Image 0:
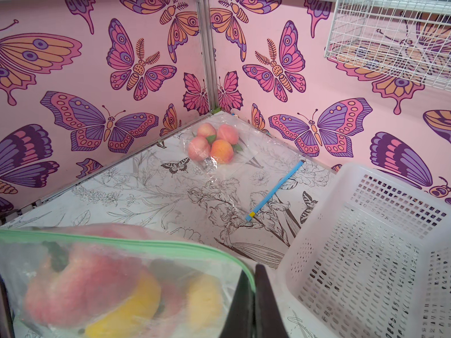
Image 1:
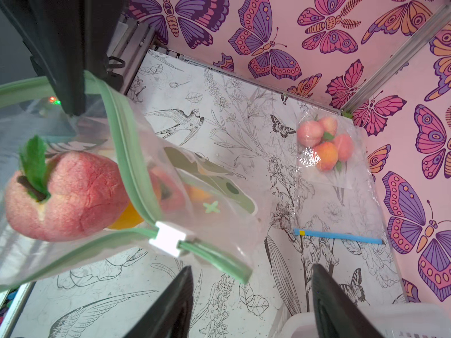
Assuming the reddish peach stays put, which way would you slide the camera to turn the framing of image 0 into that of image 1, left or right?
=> Left
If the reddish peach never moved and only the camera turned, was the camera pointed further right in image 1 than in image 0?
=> No
